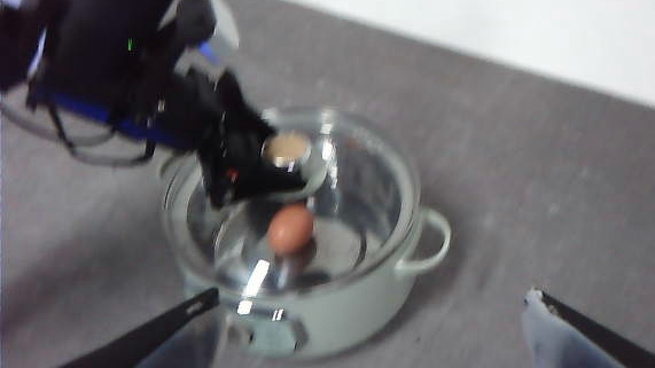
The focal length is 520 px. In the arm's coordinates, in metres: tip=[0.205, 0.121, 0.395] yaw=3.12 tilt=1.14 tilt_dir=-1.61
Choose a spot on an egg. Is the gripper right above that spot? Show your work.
Egg: pixel (293, 228)
Going straight down, the gripper lands: below the picture
Offset right in the picture ≈ -0.071 m
Offset up in the picture ≈ 0.276 m
Picture right, in the arm's axes = (cos(yaw), sin(yaw)) = (cos(3.12), sin(3.12)) = (-1.000, 0.022)
Picture up, in the arm's axes = (-sin(yaw), cos(yaw)) = (-0.022, -1.000)
Move = offset right × picture right + offset up × picture up = -0.071 × (-1.000, 0.022) + 0.276 × (-0.022, -1.000) = (0.065, -0.278) m
New position = tip + move = (0.205, 0.121) + (0.065, -0.278) = (0.270, -0.157) m
Length of the move = √(0.065² + (-0.278)²) = 0.285 m
Lined up (within 0.02 m)? 0.285 ≥ 0.02, so no
